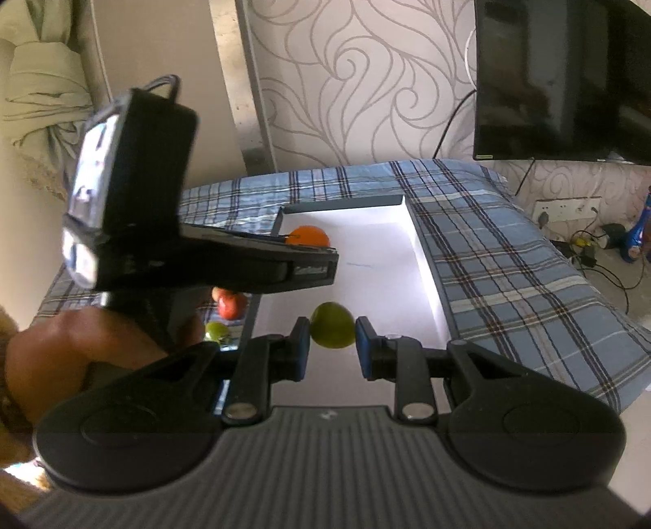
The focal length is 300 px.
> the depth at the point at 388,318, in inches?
11.1 in
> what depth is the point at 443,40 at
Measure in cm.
50.3 cm
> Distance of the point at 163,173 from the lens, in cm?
10.7 cm
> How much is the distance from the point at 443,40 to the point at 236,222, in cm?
56.8 cm
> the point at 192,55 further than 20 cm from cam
Yep
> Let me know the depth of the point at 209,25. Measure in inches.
16.9 in
